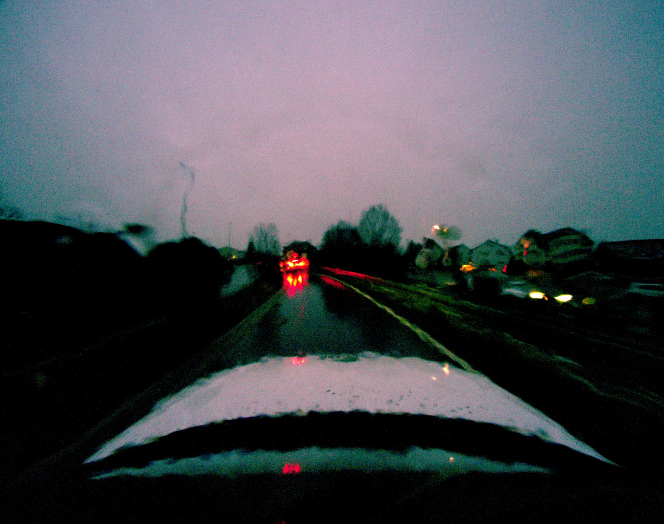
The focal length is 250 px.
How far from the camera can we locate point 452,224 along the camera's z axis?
22.9 ft

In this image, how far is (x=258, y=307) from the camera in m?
7.68

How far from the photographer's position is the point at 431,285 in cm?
3277

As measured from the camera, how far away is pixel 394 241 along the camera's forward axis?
22.5 metres

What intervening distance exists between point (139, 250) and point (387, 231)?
18.8 metres

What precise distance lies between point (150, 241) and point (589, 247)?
10360cm

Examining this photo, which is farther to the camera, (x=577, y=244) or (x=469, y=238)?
(x=577, y=244)

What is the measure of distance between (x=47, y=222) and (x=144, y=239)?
5.22m

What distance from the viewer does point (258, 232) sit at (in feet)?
45.4

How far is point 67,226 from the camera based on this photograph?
37.8 ft

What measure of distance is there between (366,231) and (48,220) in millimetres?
19562

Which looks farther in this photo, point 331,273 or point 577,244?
point 577,244

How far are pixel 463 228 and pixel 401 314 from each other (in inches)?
116

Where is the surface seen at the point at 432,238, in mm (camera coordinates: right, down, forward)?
(2733, -627, 7125)

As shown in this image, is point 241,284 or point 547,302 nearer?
point 241,284

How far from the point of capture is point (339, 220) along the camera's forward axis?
35.4 m

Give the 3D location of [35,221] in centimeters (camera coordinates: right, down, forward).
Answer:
(-1279, -163, 1056)

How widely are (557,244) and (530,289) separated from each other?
242 feet

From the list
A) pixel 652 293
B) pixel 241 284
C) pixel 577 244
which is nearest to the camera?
pixel 241 284

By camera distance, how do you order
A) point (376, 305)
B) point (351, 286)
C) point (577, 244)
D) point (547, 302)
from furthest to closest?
point (577, 244) > point (547, 302) > point (351, 286) > point (376, 305)

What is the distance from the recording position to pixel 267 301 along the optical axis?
8.67 meters

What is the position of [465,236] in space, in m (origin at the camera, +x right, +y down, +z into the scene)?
(3.60, -0.68, 6.94)

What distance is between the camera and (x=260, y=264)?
44.8ft
